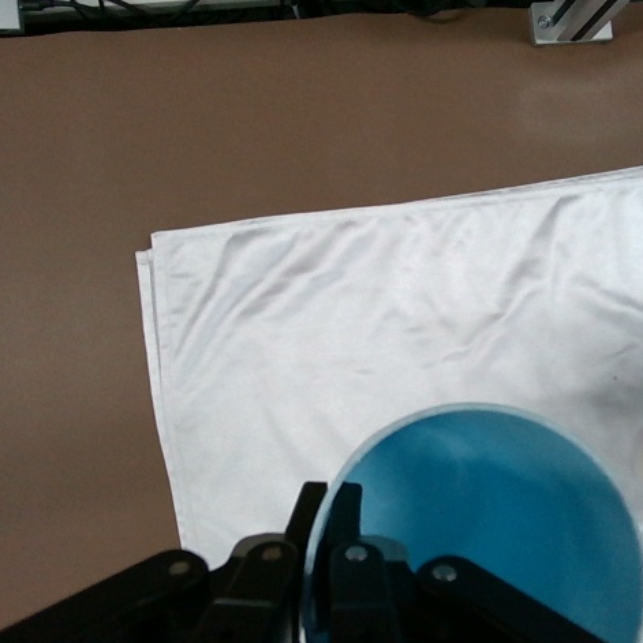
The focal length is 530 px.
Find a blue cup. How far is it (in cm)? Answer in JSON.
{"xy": [477, 482], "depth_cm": 18.0}
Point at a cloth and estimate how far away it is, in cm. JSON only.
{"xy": [590, 302], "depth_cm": 52.5}
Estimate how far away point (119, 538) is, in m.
0.488
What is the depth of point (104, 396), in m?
0.487
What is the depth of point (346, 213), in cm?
50.3
